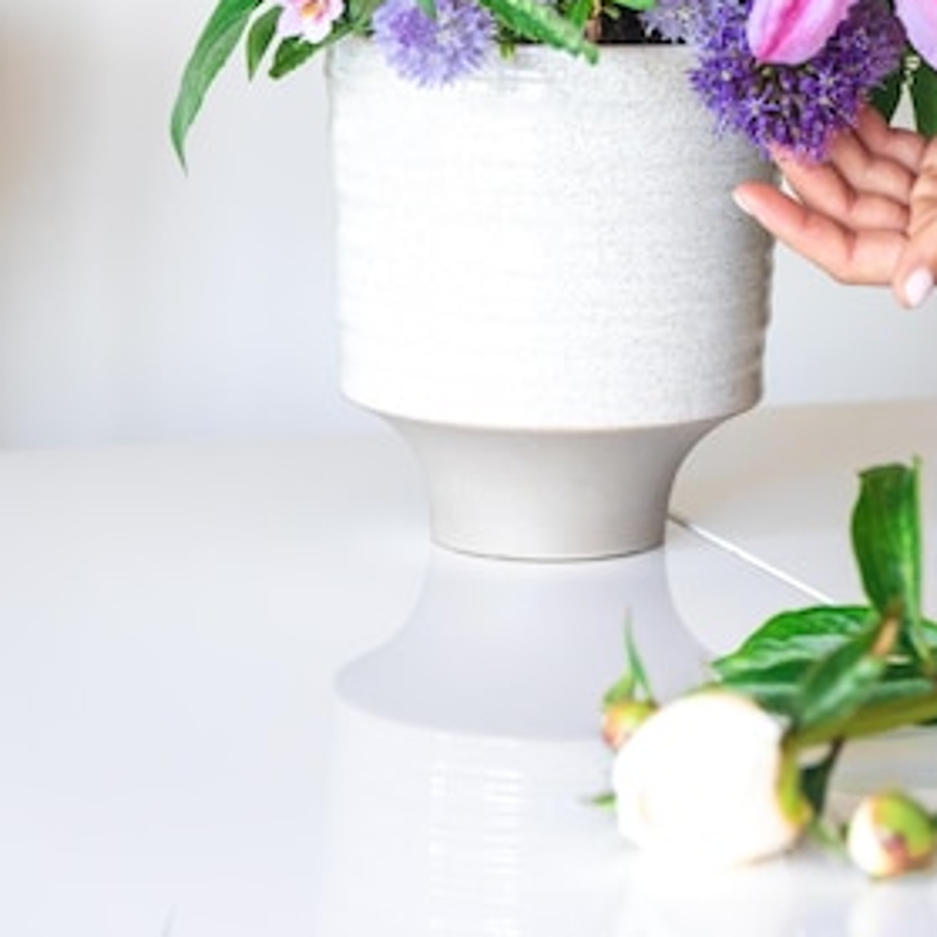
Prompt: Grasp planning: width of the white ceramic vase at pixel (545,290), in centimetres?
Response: 16.7 centimetres

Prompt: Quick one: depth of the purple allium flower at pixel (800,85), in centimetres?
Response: 166.3 centimetres

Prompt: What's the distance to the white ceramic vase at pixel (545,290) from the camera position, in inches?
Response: 67.0 inches

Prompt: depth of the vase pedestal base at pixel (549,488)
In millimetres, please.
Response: 1771 millimetres

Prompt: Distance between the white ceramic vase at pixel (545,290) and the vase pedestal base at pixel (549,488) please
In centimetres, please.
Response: 11.0 centimetres

